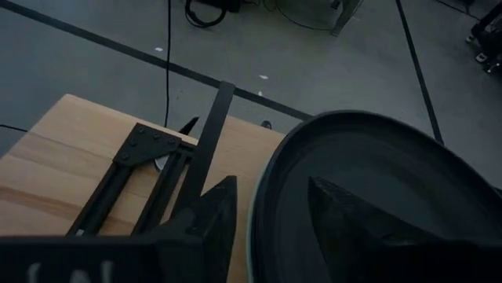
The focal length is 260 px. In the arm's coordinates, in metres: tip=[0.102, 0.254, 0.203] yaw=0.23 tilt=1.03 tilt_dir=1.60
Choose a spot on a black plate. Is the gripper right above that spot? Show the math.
Black plate: pixel (426, 170)
Where the gripper would land: (200, 276)
Offset right in the picture ≈ 0.130 m
Offset up in the picture ≈ 0.046 m
Picture right, in the arm's axes = (cos(yaw), sin(yaw)) = (cos(0.23), sin(0.23)) = (0.974, 0.228)
Picture up, in the arm's axes = (-sin(yaw), cos(yaw)) = (-0.228, 0.974)
Move = offset right × picture right + offset up × picture up = 0.130 × (0.974, 0.228) + 0.046 × (-0.228, 0.974) = (0.116, 0.074) m
Goal = tip + move = (0.102, 0.254) + (0.116, 0.074) = (0.218, 0.328) m
Length of the move = √(0.116² + 0.074²) = 0.138 m
Lined up (within 0.02 m)? 0.138 ≥ 0.02, so no
